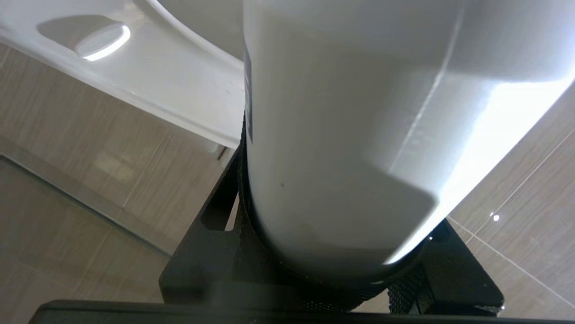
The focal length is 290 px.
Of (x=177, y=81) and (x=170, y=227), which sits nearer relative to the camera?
(x=177, y=81)

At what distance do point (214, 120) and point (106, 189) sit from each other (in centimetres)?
43.5

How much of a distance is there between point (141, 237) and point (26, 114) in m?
0.302

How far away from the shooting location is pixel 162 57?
0.741 feet

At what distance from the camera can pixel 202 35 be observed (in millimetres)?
235

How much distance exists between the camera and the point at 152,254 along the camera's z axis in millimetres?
596

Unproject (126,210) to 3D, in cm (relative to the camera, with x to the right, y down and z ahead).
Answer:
(-31.6, 9.9, 57.0)

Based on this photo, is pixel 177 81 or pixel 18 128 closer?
pixel 177 81

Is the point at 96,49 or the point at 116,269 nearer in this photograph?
the point at 96,49

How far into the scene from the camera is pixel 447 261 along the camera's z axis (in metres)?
0.076

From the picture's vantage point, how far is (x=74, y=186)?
55.5 centimetres

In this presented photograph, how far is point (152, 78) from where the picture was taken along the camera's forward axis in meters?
0.229

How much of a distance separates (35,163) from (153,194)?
0.222 metres

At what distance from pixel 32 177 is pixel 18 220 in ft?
0.323

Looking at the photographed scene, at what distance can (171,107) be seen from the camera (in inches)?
9.38

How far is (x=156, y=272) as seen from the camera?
610mm

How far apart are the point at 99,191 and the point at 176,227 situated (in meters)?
0.160

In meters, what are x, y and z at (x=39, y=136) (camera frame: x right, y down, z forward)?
(-0.453, -0.043, 0.532)

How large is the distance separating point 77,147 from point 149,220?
0.189 metres

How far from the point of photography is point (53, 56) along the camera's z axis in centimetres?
22.4

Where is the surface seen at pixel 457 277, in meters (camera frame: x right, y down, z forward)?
(0.043, 0.030, 0.072)
